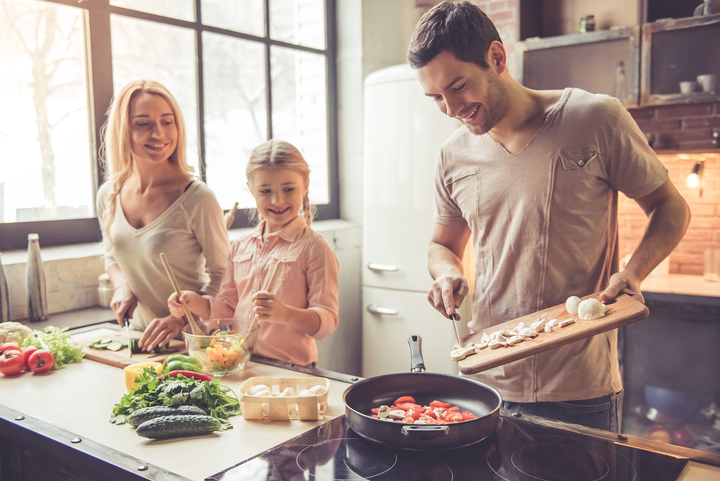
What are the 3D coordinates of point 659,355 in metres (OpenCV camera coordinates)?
(1.43, 0.55, 2.84)

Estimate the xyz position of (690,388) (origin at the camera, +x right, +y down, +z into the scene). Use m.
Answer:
(1.54, 0.69, 2.78)

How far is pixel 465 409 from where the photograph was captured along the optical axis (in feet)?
4.04

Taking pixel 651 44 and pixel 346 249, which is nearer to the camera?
pixel 651 44

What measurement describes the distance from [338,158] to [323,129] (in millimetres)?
224

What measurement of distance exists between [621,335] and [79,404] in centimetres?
243

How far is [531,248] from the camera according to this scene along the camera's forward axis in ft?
4.84

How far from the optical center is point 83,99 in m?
2.65

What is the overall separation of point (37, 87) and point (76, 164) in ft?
1.17

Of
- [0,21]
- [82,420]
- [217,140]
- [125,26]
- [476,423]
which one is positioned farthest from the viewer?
[217,140]

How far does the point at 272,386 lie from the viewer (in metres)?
1.37

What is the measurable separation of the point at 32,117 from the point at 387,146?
1.75 metres

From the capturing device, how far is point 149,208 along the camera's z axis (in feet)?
6.59

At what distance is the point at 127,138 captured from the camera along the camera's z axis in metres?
1.98

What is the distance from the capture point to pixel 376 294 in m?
3.46

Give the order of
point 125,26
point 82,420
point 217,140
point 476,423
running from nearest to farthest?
1. point 476,423
2. point 82,420
3. point 125,26
4. point 217,140

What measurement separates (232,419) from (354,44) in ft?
9.90

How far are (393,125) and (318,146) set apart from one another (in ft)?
2.49

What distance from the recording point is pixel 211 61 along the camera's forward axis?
3250 millimetres

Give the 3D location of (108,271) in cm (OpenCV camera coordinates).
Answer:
(-92, 11, 219)

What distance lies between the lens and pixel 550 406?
1.47 metres

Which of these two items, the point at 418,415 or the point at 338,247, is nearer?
the point at 418,415
